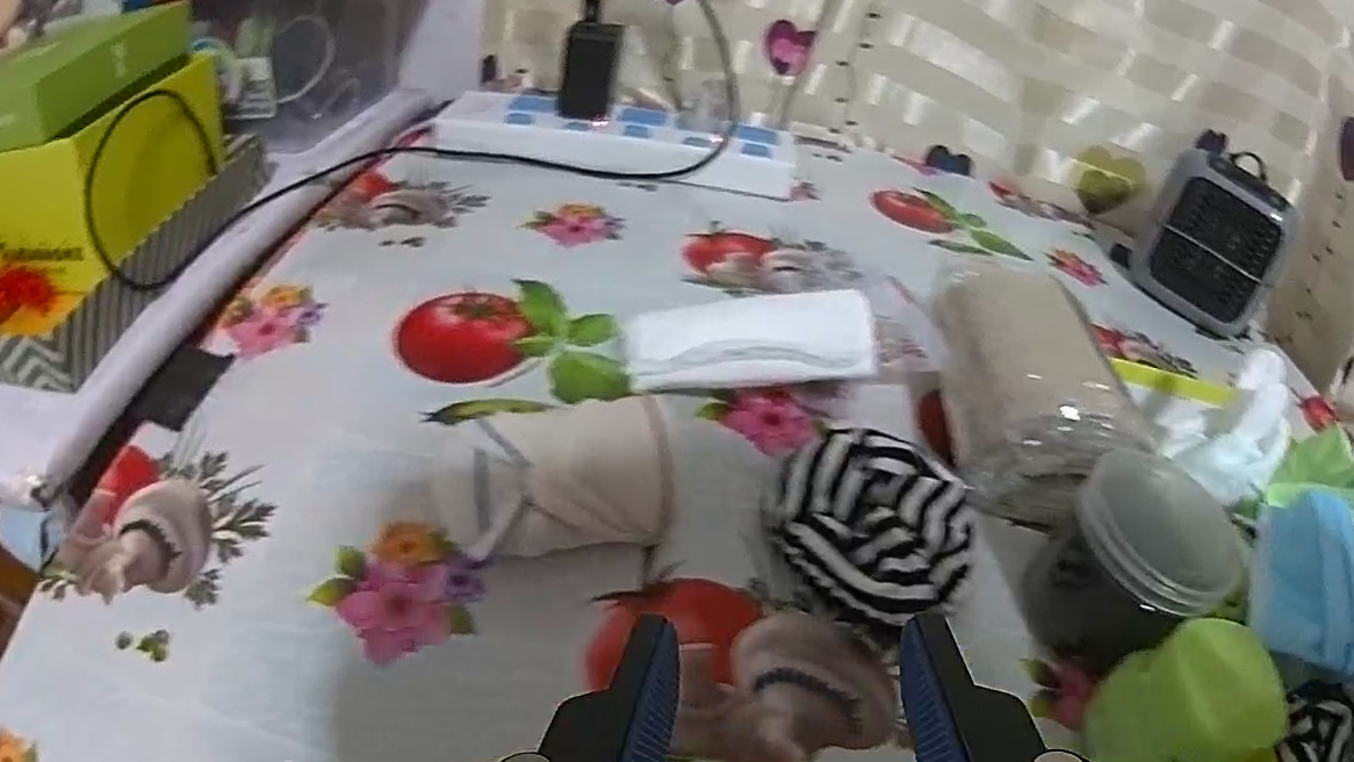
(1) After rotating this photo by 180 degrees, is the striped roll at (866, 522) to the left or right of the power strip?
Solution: Left
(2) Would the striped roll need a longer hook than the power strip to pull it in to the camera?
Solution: No
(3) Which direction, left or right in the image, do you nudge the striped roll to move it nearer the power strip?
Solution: Left
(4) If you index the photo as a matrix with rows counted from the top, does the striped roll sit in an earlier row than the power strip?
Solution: No
